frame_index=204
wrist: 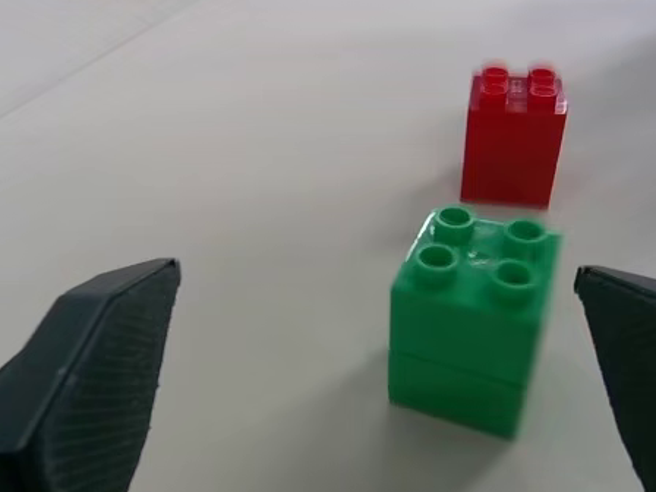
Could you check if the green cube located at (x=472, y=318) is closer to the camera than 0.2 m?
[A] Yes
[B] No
A

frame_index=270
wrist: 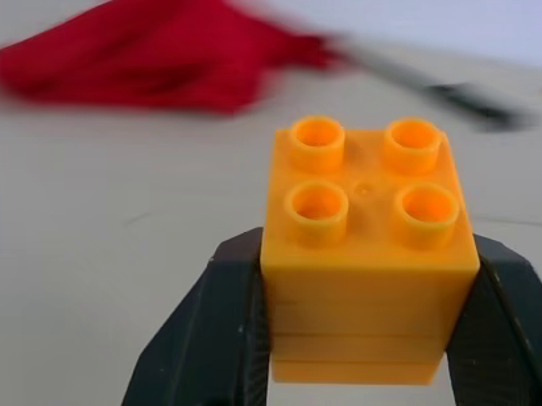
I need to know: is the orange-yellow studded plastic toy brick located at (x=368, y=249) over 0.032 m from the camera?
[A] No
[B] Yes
B

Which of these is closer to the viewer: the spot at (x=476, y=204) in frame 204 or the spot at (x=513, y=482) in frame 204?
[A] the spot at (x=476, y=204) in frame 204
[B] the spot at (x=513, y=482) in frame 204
B

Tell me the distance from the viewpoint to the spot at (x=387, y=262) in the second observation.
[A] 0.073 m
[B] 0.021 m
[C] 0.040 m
A

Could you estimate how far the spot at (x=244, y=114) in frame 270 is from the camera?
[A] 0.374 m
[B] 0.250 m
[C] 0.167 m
A

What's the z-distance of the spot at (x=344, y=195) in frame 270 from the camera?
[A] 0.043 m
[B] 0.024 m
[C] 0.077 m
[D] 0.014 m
C

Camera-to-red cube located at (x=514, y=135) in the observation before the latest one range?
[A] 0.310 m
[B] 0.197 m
B

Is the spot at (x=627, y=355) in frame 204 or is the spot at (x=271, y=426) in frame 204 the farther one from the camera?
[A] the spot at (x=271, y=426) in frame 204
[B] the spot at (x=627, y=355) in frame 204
A

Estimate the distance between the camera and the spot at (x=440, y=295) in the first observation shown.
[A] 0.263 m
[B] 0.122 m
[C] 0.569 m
B

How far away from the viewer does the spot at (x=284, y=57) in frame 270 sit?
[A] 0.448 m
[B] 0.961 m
A

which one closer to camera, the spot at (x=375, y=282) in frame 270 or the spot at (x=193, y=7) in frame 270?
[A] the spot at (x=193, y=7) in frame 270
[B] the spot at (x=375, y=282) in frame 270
B

